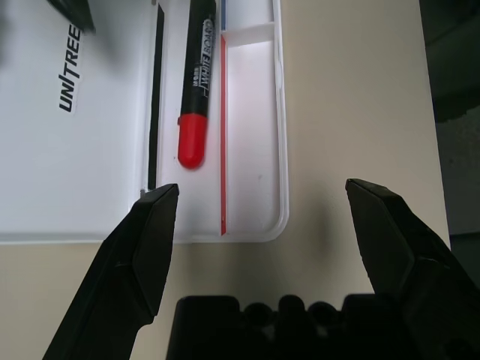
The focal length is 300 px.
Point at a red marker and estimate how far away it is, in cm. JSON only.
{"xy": [192, 120], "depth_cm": 18.3}
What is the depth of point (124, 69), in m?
0.192
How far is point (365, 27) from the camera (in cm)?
19.0
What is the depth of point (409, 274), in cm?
7.6
